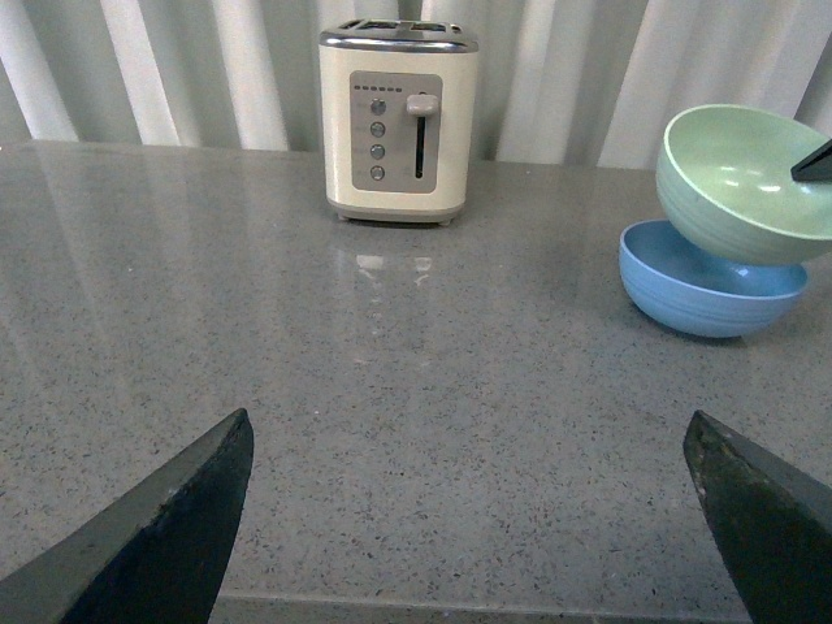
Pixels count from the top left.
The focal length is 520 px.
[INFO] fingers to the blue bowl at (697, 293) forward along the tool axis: 23cm.
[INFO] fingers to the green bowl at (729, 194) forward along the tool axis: 33cm.
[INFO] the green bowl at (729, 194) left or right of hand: Right.
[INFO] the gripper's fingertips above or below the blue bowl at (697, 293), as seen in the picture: Below.
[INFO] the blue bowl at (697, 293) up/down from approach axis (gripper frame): Down 9cm.
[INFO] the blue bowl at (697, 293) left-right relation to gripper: Right.
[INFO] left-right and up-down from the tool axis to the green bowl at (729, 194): Right 25cm, down 5cm.
